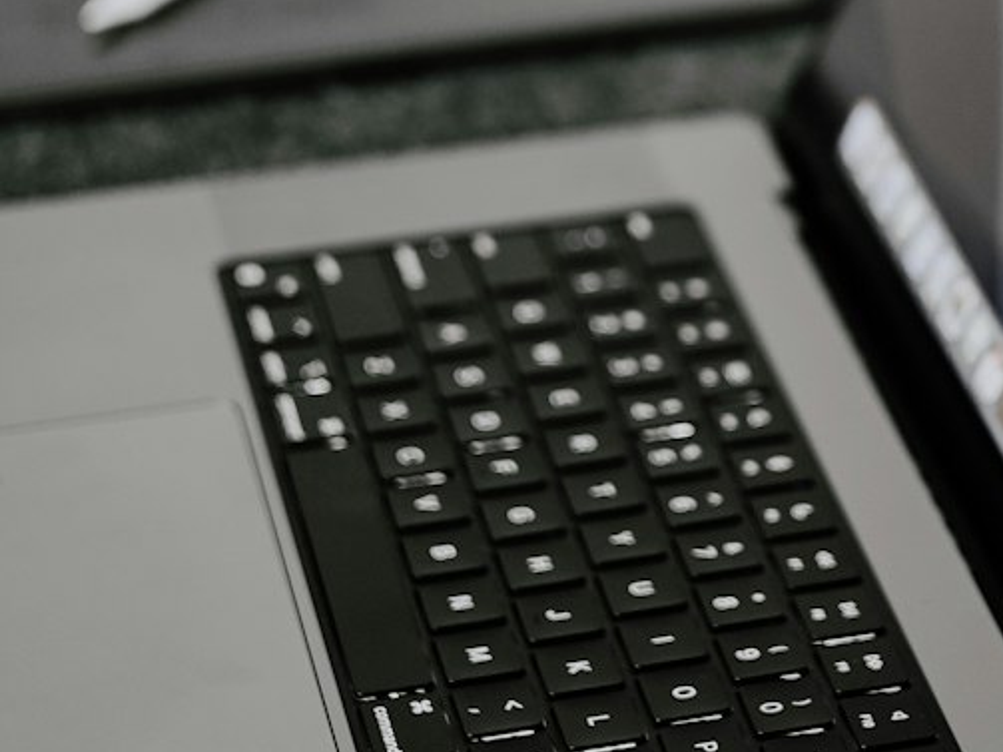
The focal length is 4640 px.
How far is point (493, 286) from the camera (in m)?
1.08
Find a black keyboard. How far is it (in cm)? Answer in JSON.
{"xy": [603, 619], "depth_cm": 97.5}
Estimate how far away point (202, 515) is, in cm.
100.4
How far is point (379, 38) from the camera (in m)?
1.19
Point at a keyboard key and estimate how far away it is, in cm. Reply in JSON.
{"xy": [359, 569], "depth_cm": 98.9}
